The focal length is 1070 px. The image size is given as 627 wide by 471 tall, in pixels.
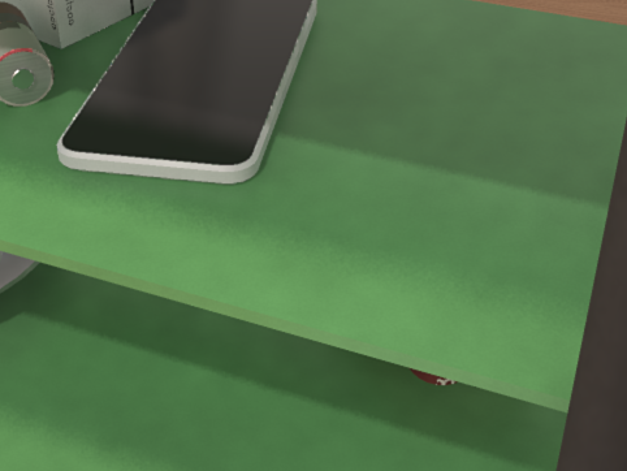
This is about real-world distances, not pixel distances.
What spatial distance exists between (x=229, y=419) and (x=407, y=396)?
82 millimetres

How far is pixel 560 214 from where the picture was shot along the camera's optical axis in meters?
0.378

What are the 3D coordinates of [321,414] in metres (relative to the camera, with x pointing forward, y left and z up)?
(0.481, -0.004, -0.080)

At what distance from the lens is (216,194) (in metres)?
0.386

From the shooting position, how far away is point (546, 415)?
18.98 inches

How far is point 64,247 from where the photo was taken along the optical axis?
360mm

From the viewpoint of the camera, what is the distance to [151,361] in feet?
1.667

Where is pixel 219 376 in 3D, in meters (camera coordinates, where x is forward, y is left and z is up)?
(0.500, 0.044, -0.066)

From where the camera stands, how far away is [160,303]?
0.541 meters

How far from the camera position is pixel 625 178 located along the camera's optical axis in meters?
0.251

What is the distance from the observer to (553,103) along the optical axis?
0.440m

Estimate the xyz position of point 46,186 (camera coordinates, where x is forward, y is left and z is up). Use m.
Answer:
(0.390, 0.098, 0.018)

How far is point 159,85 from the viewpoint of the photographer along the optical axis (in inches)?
17.11
